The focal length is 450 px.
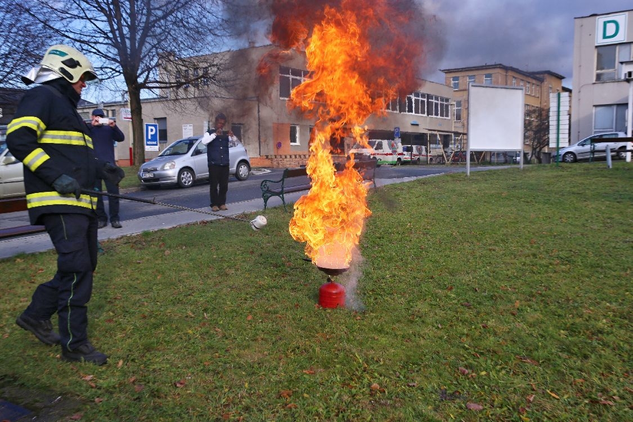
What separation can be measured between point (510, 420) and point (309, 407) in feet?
4.34

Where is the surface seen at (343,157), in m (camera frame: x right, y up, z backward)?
(0.30, 0.60, -5.11)

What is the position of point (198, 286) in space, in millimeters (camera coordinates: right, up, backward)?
(-1392, -896, -5379)

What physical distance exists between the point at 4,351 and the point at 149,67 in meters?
12.4

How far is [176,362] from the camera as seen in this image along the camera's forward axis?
3680mm

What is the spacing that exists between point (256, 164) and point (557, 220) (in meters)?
11.4

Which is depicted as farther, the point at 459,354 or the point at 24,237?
the point at 24,237

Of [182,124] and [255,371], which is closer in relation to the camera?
[255,371]

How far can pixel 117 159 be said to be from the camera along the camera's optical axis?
37.7 metres

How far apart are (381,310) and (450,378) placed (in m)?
1.35

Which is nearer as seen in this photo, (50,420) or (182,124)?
(50,420)

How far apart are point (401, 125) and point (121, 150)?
35.8 meters

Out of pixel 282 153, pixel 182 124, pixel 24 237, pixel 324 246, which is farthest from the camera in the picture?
pixel 182 124

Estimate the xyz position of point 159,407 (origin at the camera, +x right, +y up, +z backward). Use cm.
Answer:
(-107, -133, -309)

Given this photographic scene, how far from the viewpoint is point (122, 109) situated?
65.6 ft

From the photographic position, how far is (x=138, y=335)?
413cm

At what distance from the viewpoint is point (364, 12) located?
4.79 metres

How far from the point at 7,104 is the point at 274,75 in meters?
16.7

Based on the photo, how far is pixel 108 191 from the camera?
8.62 meters

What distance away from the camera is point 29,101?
11.3 ft

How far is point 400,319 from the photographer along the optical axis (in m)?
4.51

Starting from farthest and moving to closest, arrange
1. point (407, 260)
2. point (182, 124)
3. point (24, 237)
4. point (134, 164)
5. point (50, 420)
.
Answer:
point (182, 124)
point (134, 164)
point (24, 237)
point (407, 260)
point (50, 420)

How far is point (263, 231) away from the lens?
7.99 meters
